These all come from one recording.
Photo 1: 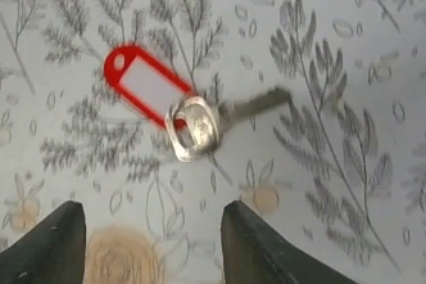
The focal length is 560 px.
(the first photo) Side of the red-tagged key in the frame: left.
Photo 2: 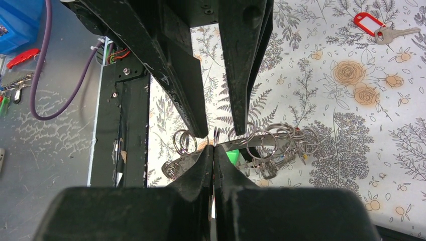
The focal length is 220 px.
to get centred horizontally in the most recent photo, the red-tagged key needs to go right.
